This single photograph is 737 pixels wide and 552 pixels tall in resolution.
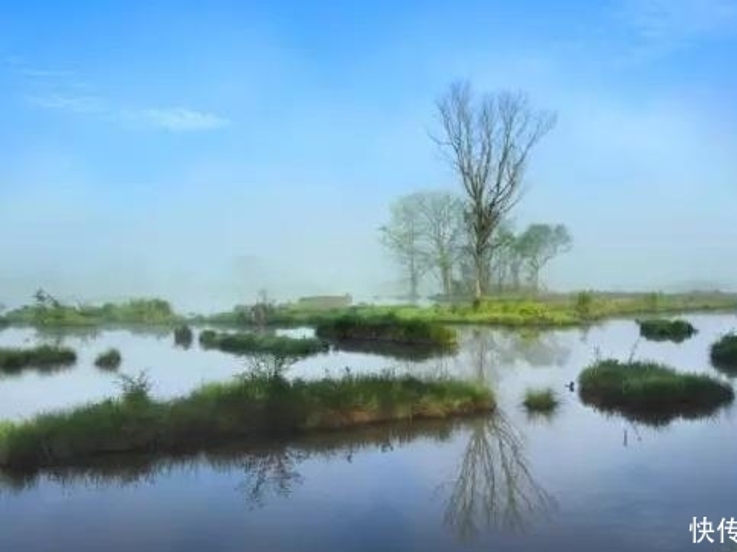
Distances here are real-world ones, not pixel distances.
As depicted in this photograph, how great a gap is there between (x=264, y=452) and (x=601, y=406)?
30.6 ft

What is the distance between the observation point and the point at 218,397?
18684mm

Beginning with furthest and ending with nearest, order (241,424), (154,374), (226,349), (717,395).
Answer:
1. (226,349)
2. (154,374)
3. (717,395)
4. (241,424)

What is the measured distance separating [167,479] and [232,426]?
121 inches

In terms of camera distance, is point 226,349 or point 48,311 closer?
point 226,349

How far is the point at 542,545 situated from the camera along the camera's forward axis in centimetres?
1130

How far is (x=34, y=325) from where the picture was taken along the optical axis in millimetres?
59380

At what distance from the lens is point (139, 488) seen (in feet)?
47.5

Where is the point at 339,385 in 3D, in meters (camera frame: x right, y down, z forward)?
(-0.68, 2.56, 20.45)

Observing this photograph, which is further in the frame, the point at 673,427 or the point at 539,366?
the point at 539,366

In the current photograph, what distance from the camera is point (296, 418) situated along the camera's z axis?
1865 centimetres

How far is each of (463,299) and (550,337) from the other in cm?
3009

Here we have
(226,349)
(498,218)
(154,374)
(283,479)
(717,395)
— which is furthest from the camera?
(498,218)

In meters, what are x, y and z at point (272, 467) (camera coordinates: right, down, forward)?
(-1.74, 3.47, 15.85)

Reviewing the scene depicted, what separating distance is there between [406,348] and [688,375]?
1747 centimetres

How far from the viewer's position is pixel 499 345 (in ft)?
125

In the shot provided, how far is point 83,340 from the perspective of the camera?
45.5 meters

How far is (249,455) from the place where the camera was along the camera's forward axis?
16.7 meters

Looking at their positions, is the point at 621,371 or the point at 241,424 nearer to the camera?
the point at 241,424

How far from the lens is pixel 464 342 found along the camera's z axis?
133 ft

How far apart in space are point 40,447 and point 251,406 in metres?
4.30

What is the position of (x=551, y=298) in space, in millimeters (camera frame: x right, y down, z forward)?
(15112, 1825, 71344)

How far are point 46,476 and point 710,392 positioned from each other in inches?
624
